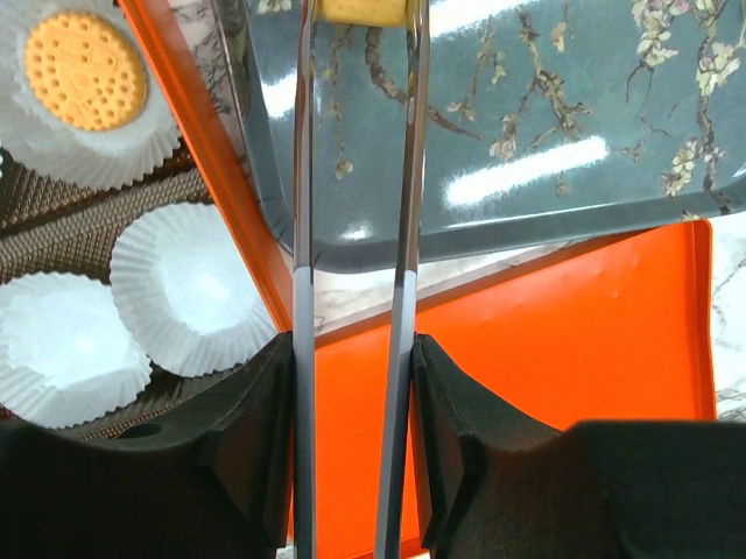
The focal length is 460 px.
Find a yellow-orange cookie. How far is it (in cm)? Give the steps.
Position in the image: (84, 69)
Endpoints: (48, 109), (123, 35)
Size in the image = √((123 − 48)² + (109 − 35)²) = 105 px
True size ≈ 4.8 cm
Distance = focal length × true size ÷ size in the image = 460 × 4.8 ÷ 105 = 21.0 cm
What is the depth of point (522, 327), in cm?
29.4
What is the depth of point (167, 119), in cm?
21.5
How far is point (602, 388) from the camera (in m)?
0.322
